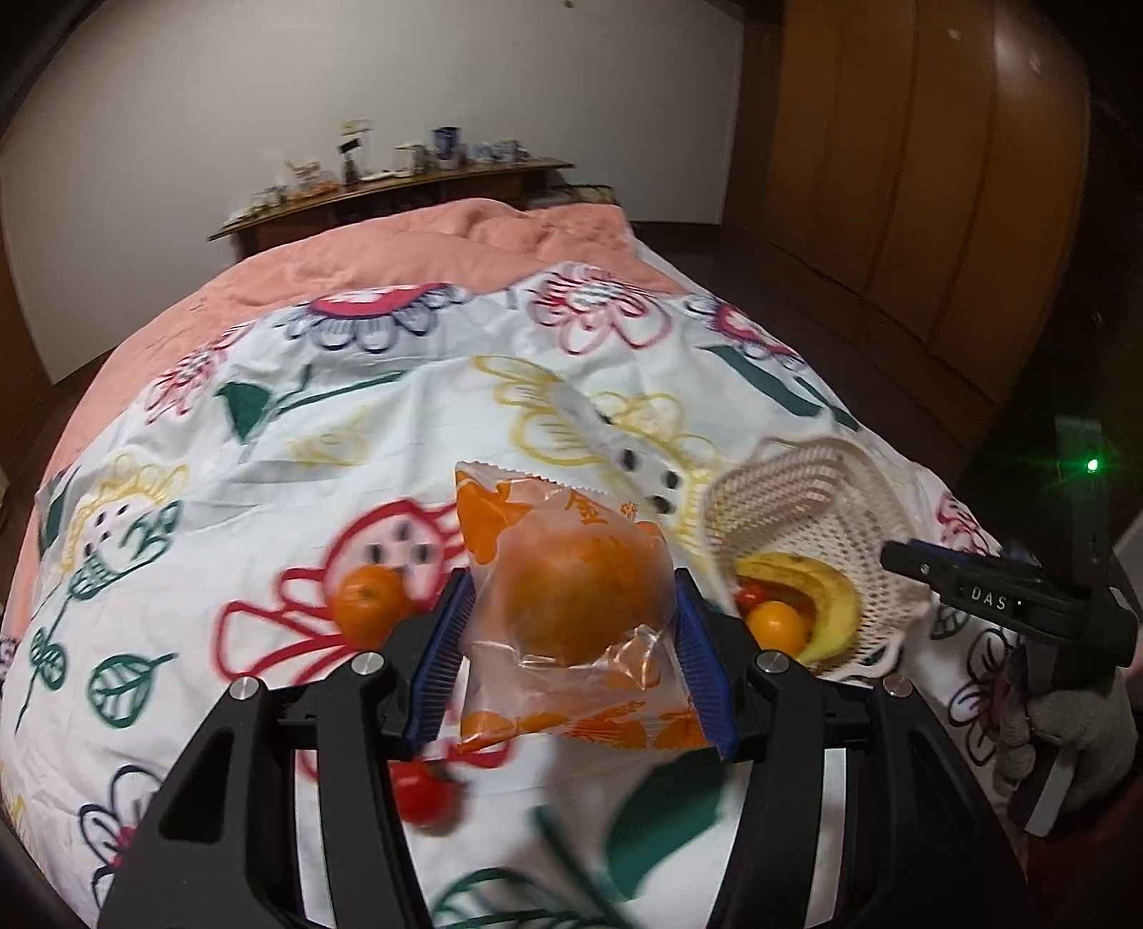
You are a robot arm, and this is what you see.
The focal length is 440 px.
The crinkled translucent orange bag is roughly 4.9 centimeters across.
A string stretched from the flowered bedspread at (295, 453) to the crinkled translucent orange bag at (565, 643) would measure 24.7 centimeters.
Of the flowered bedspread and the crinkled translucent orange bag, the camera is farther from the flowered bedspread.
